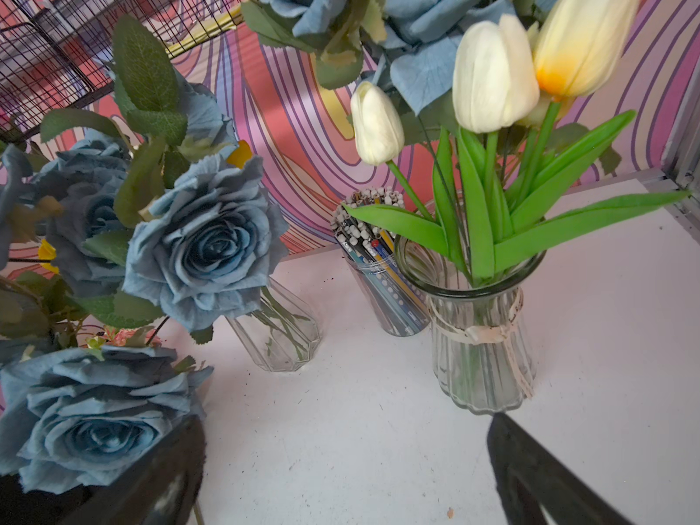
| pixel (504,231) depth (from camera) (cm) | 18 |
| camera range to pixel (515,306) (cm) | 22 |
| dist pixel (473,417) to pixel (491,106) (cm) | 31 |
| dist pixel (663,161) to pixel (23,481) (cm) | 75 |
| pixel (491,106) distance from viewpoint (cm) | 13 |
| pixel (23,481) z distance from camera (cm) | 14 |
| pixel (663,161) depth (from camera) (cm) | 45 |
